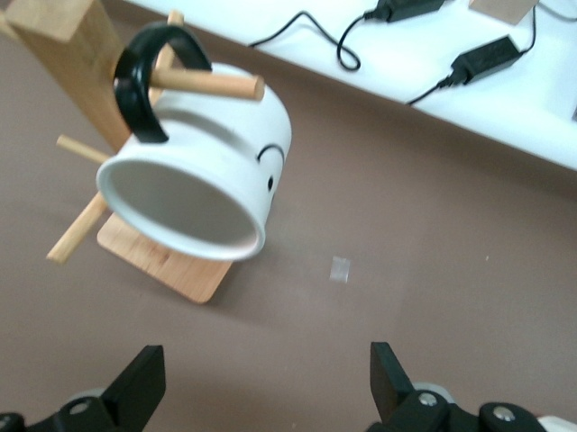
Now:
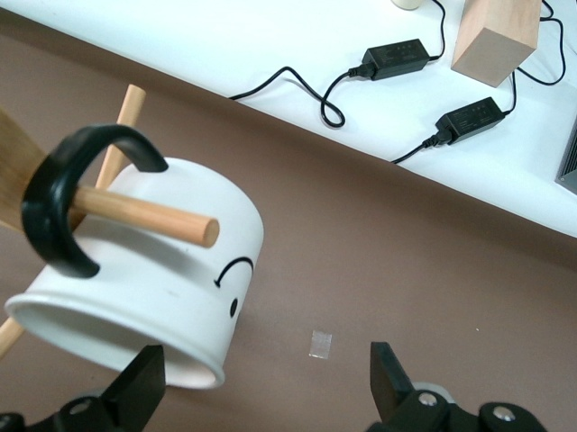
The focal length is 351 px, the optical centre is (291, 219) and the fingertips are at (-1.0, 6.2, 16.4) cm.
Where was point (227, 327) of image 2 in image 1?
[266, 198]
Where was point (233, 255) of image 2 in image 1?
[269, 140]
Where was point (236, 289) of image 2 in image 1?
[272, 168]
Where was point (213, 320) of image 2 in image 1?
[256, 185]
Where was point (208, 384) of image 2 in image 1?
[250, 252]
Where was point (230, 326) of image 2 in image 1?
[268, 198]
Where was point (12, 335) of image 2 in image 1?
[90, 219]
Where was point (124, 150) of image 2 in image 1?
[177, 50]
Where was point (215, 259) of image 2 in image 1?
[255, 140]
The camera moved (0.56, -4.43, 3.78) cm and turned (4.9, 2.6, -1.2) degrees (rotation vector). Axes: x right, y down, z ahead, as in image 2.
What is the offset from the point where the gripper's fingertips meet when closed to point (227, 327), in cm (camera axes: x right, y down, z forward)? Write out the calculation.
Same point in image 1: (266, 198)
Lens distortion: small
Corrected for the turn = (266, 198) rotated by (-4.9, -2.6, 1.2) degrees = (250, 227)
Disparity in y = 227 - 327 = -100 px
Pixels from centre = 227 - 219 = 8 px
Depth = (focal length · move down - pixels from centre · move ahead) / disparity = (351 · (-4.43) - 8 · 3.78) / (-100) = (-1554.93 - 30.24) / (-100) = -1585.17 / (-100) = 15.9 cm
Right of the camera = (x - centre x) · depth / focal length = (227 - 291) · 15.9 / 351 = -2.9 cm
Down from the camera = (y - centre y) · depth / focal length = (327 - 219) · 15.9 / 351 = 4.9 cm
From the fingertips = (right, down, depth) - fingertips = (-2.9, 4.9, 15.9) - (-1.0, 6.2, 16.4) = (-1.9, -1.3, -0.5) cm
Between the fingers? maybe
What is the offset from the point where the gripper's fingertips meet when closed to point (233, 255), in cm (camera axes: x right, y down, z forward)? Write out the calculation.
Same point in image 1: (269, 140)
Lens distortion: small
Corrected for the turn = (269, 140) rotated by (-4.9, -2.6, 1.2) degrees = (255, 170)
Disparity in y = 170 - 255 = -85 px
Pixels from centre = 170 - 219 = -49 px
Depth = (focal length · move down - pixels from centre · move ahead) / disparity = (351 · (-4.43) - (-49) · 3.78) / (-85) = (-1554.93 - (-185.22)) / (-85) = -1369.71 / (-85) = 16.1 cm
Right of the camera = (x - centre x) · depth / focal length = (233 - 291) · 16.1 / 351 = -2.7 cm
Down from the camera = (y - centre y) · depth / focal length = (255 - 219) · 16.1 / 351 = 1.7 cm
From the fingertips = (right, down, depth) - fingertips = (-2.7, 1.7, 16.1) - (-1.0, 6.2, 16.4) = (-1.7, -4.5, -0.3) cm
Between the fingers? no
